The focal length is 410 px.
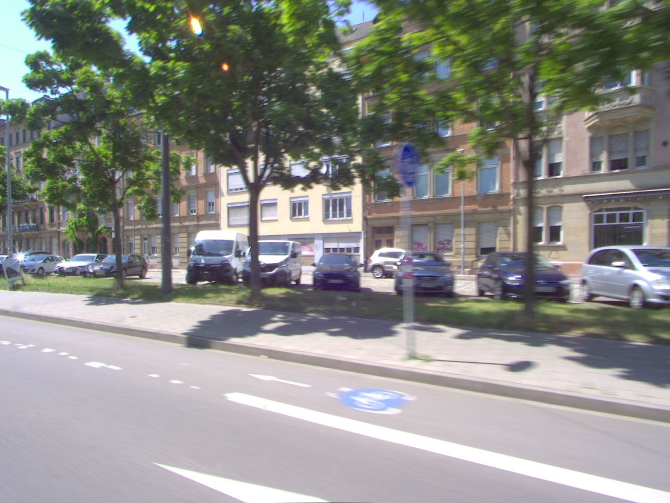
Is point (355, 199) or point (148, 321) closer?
point (148, 321)

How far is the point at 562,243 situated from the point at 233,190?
24965 millimetres

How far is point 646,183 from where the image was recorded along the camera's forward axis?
2025 centimetres

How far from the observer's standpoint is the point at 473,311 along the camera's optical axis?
370 inches

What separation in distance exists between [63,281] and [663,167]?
2915 centimetres

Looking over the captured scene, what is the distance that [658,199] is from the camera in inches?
783

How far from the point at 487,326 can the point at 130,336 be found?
7.22 m

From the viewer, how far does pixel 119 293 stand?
14.5 m

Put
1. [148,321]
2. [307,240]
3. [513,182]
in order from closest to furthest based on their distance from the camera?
[148,321], [513,182], [307,240]

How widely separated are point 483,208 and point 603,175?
5.98 meters

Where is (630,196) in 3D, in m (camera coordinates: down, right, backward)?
(-2.56, 14.39, -20.41)

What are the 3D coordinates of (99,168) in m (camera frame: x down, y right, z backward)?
(-2.97, -8.76, -15.17)

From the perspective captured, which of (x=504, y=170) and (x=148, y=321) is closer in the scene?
(x=148, y=321)

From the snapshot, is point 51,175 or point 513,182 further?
point 513,182

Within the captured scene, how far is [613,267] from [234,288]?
12.2 meters

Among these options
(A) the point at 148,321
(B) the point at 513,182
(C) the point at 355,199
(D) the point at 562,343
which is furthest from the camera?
(C) the point at 355,199

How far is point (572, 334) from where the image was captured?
7.09 meters

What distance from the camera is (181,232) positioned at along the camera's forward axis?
125 feet

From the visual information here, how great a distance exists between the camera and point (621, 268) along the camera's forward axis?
10632 millimetres

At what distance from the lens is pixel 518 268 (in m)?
11.4

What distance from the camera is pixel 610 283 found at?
36.8ft

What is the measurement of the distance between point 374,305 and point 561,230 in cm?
1648

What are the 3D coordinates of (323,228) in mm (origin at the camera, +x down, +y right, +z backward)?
(-1606, -905, -30180)
